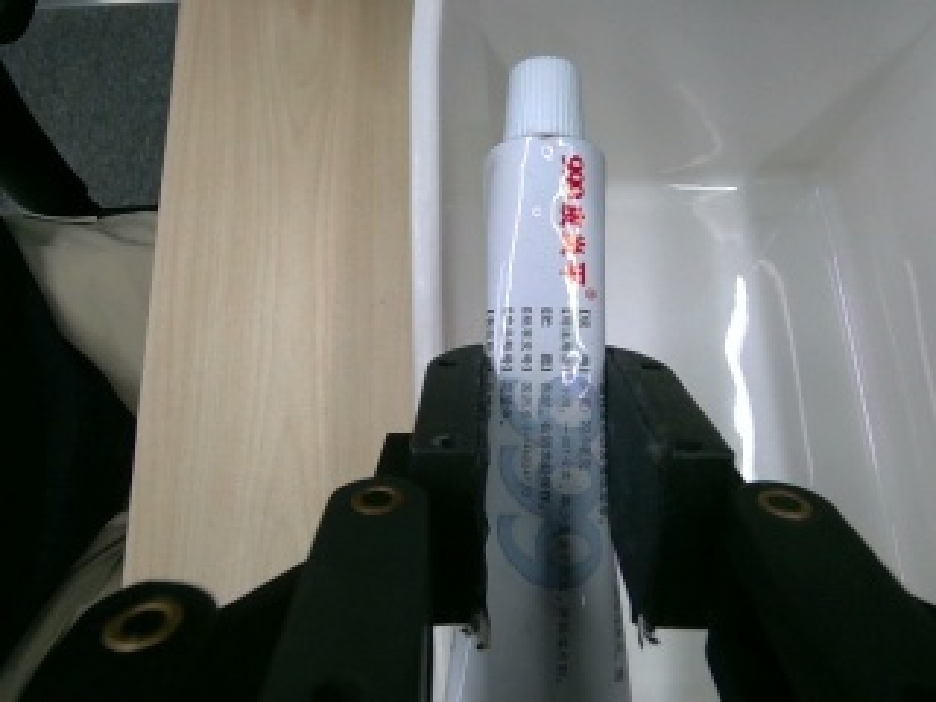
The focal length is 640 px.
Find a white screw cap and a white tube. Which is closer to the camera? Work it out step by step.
White screw cap: at (542, 100), depth ≈ 11.5 cm
White tube: at (554, 653), depth ≈ 8.7 cm
Depths: 8.7 < 11.5
Closer to the camera: white tube
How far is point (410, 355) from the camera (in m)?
0.28
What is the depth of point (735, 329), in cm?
27.4
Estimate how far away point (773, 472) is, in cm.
25.9
